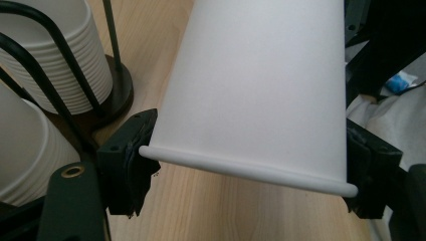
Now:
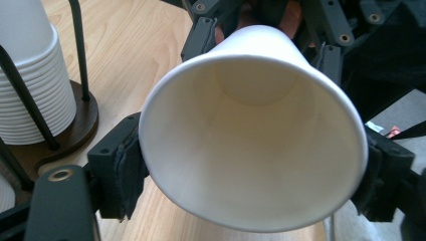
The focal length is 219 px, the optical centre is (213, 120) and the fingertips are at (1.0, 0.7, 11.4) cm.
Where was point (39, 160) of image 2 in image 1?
[91, 126]
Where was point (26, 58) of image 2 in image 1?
[70, 32]
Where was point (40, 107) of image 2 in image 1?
[86, 78]
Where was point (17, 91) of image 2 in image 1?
[68, 64]
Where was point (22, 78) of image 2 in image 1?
[71, 51]
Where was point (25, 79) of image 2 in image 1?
[72, 52]
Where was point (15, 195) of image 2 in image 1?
[79, 155]
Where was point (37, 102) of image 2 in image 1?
[84, 73]
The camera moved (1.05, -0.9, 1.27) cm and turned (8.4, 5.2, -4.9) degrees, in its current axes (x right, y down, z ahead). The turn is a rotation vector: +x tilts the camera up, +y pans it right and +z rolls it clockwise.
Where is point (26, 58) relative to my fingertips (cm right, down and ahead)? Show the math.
Match in image 1: (70, 32)
Lens distortion: small
Corrected for the turn = (70, 32) rotated by (-8.4, -5.2, 4.9) degrees = (55, 51)
Disparity in x = 55 − 26 = 29 px
Pixels from centre = 55 − 213 = -158 px
Depth = (focal length × move right − pixels from centre × move ahead) ÷ disparity = (219 × 1.05 − (-158) × 1.27) ÷ 29 = (229.95 − (-200.66)) ÷ 29 = 430.61 ÷ 29 = 14.8 cm
Right of the camera = (x − centre x) × depth ÷ focal length = (26 − 213) × 14.8 ÷ 219 = -12.6 cm
Down from the camera = (y − centre y) × depth ÷ focal length = (58 − 120) × 14.8 ÷ 219 = -4.2 cm
From the fingertips = (right, down, depth) − fingertips = (-12.6, -4.2, 14.8) − (1.0, 0.7, 11.4) = (-13.6, -4.9, 3.4) cm
Between the fingers? no
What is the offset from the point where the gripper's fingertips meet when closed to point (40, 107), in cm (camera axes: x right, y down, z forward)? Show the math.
Match in image 1: (86, 78)
Lens distortion: small
Corrected for the turn = (86, 78) rotated by (-8.4, -5.2, 4.9) degrees = (64, 97)
Disparity in x = 64 − 40 = 24 px
Pixels from centre = 64 − 213 = -149 px
Depth = (focal length × move right − pixels from centre × move ahead) ÷ disparity = (219 × 1.05 − (-149) × 1.27) ÷ 24 = (229.95 − (-189.23)) ÷ 24 = 419.18 ÷ 24 = 17.5 cm
Right of the camera ≈ -14.0 cm
Down from the camera ≈ -1.0 cm
From the fingertips = (right, down, depth) − fingertips = (-14.0, -1.0, 17.5) − (1.0, 0.7, 11.4) = (-15.0, -1.7, 6.1) cm
Between the fingers? no
